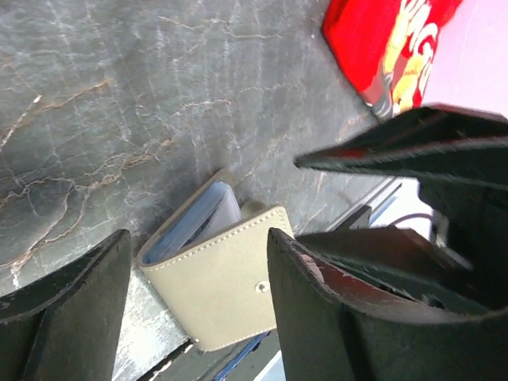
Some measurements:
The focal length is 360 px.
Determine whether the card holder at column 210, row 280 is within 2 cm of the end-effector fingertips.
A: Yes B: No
B: No

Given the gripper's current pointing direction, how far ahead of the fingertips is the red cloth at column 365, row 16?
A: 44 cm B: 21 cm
B: 21 cm

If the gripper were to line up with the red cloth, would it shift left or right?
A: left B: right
B: right

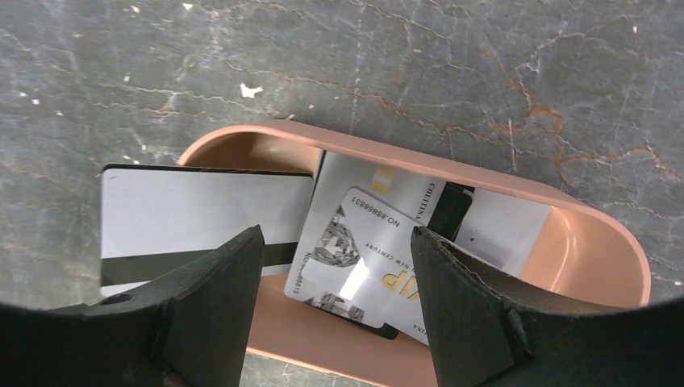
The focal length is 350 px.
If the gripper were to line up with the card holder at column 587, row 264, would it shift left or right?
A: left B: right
B: right

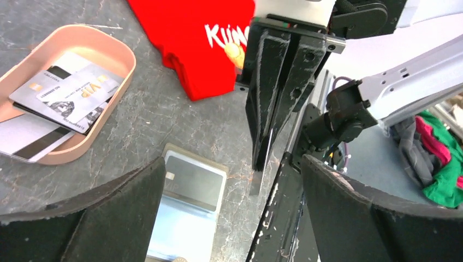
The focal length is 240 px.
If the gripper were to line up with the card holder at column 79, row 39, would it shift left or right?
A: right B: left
B: left

